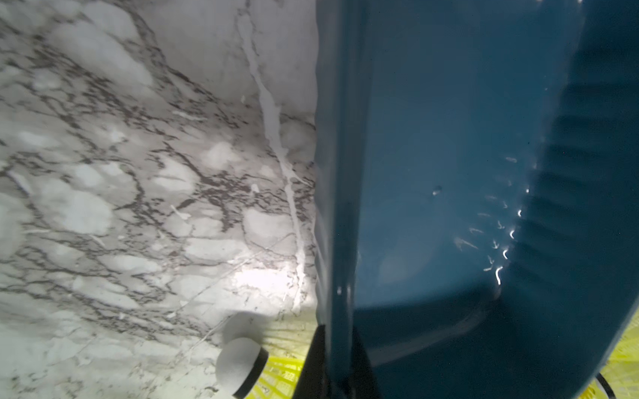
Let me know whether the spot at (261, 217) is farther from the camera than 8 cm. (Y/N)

Y.

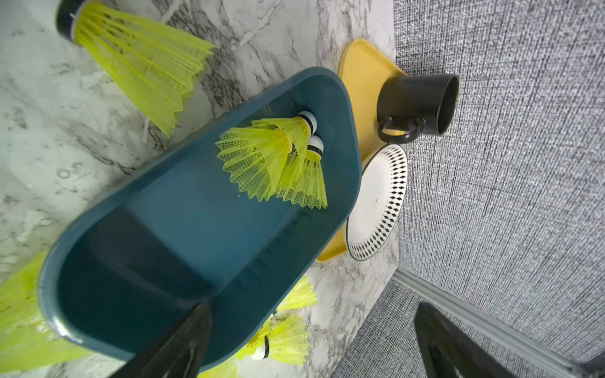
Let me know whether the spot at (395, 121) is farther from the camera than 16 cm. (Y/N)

Y.

